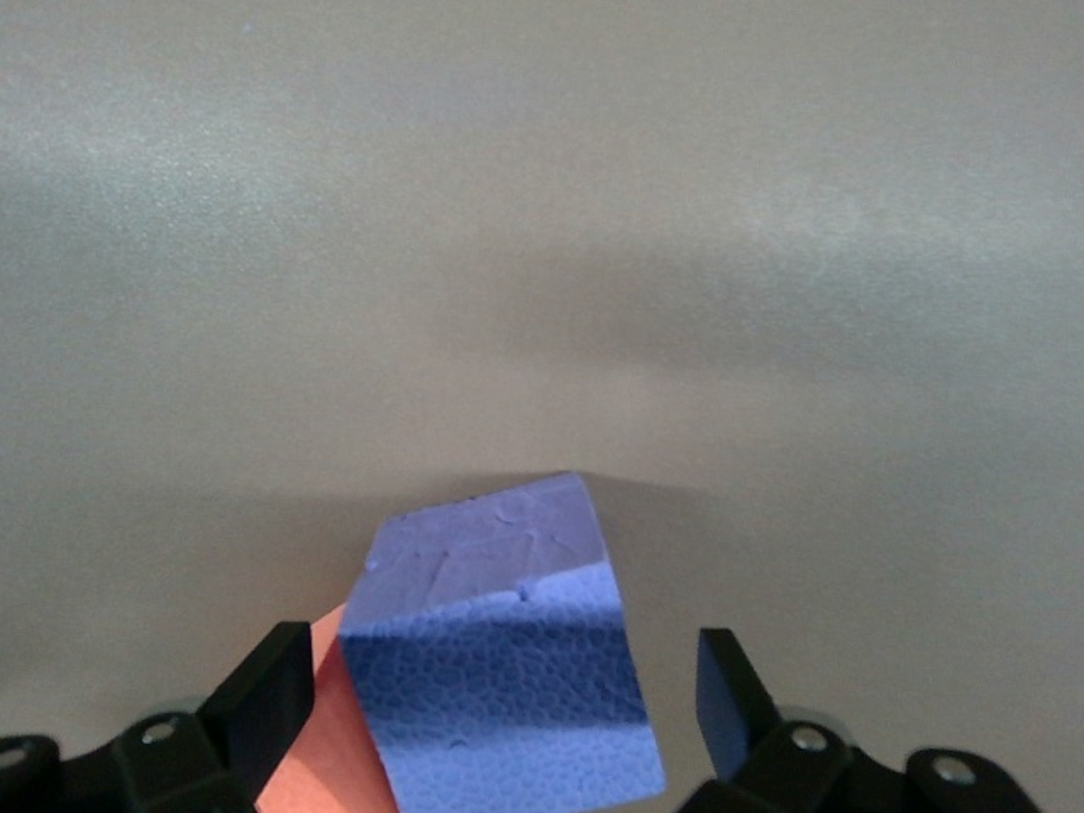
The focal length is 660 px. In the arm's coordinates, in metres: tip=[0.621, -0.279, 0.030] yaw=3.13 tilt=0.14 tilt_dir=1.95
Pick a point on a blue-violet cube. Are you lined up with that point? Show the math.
Blue-violet cube: at (502, 661)
Where the gripper would land: (506, 661)
Error right in the image ≈ 0.000 m
Error up in the image ≈ 0.017 m
Image right, in the arm's axes = (cos(yaw), sin(yaw)) = (cos(3.13), sin(3.13)) = (-1.000, 0.012)
Image up, in the arm's axes = (-sin(yaw), cos(yaw)) = (-0.012, -1.000)
Move = error right · image right + error up · image up = 0.000 · (-1.000, 0.012) + 0.017 · (-0.012, -1.000) = (0.000, -0.017) m
Goal = tip + move = (0.621, -0.279) + (0.000, -0.017) = (0.621, -0.296) m
Distance to move = √(0.000² + (-0.017)²) = 0.017 m
Lined up (within 0.02 m)? 0.017 < 0.02, so yes
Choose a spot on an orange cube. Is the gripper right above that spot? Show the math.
Orange cube: at (324, 756)
Where the gripper would land: (506, 661)
Error right in the image ≈ -0.039 m
Error up in the image ≈ -0.006 m
Image right, in the arm's axes = (cos(yaw), sin(yaw)) = (cos(3.13), sin(3.13)) = (-1.000, 0.012)
Image up, in the arm's axes = (-sin(yaw), cos(yaw)) = (-0.012, -1.000)
Move = error right · image right + error up · image up = -0.039 · (-1.000, 0.012) + (-0.006) · (-0.012, -1.000) = (0.039, 0.006) m
Goal = tip + move = (0.621, -0.279) + (0.039, 0.006) = (0.660, -0.273) m
Distance to move = √(0.039² + 0.006²) = 0.039 m
Lined up (within 0.02 m)? 0.039 ≥ 0.02, so no
